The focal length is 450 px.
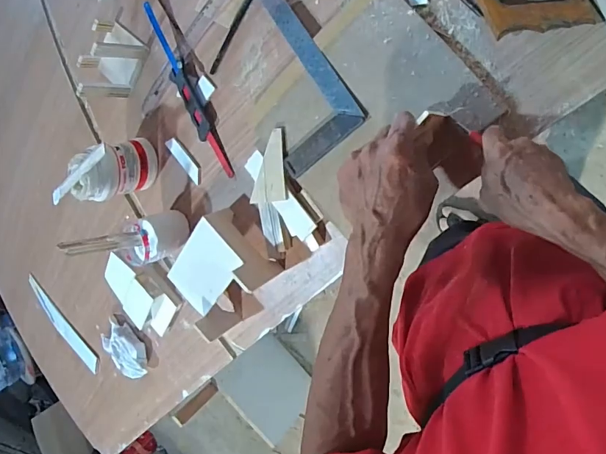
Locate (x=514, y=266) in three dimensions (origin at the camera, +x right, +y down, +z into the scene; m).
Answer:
(0.201, 0.037, 0.398)

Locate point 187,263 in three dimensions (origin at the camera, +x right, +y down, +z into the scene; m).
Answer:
(-0.164, 0.047, 0.620)

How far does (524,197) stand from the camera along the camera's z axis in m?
0.36

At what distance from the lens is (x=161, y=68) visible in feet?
2.12

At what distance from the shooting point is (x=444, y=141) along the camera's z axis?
0.48m

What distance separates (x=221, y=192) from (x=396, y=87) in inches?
11.52

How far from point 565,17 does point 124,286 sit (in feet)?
2.42

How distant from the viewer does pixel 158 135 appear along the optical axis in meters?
0.68

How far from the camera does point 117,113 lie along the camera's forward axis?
72.2 cm

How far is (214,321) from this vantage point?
64.6 cm

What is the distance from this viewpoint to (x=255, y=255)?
2.014ft

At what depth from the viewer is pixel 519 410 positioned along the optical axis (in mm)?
233

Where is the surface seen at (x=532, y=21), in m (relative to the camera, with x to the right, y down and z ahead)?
(0.210, -0.210, 0.372)

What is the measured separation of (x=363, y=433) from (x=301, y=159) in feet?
1.04

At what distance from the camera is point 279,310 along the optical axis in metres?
0.63
